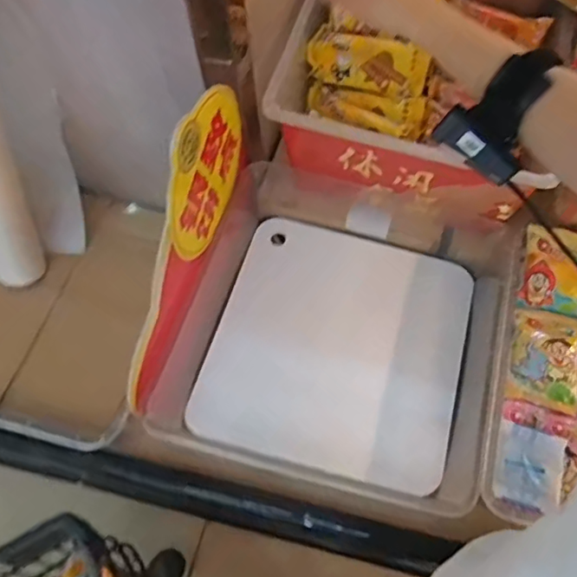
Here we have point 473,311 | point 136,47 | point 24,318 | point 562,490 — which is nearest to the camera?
point 562,490

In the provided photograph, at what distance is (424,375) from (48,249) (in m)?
0.477

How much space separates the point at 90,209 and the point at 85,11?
0.954ft

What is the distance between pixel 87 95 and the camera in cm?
61.1

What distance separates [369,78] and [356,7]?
0.216 meters

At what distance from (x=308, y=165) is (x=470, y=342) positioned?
10.47 inches

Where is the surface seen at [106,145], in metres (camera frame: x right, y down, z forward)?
(-0.205, -0.167, 0.675)

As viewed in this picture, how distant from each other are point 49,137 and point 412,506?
1.746 ft

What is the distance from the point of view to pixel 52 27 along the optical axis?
540mm

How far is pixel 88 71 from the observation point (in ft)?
1.900

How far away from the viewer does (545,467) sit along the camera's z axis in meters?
0.493

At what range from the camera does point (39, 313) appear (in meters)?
0.745

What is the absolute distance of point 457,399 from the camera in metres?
0.577

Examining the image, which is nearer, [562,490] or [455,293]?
[562,490]

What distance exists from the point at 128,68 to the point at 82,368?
39.3 cm

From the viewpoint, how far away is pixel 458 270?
651 mm

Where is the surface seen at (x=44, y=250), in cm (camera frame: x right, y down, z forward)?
(-29.0, -4.8, 72.4)

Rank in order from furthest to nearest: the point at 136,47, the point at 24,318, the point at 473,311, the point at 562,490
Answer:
1. the point at 24,318
2. the point at 473,311
3. the point at 136,47
4. the point at 562,490

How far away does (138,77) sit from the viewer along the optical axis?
1.860ft

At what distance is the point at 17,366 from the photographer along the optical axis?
2.391 ft

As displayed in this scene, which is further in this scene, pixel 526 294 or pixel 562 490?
pixel 526 294

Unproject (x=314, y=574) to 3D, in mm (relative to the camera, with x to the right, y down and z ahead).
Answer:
(63, 591, 1198)

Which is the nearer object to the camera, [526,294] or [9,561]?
[526,294]
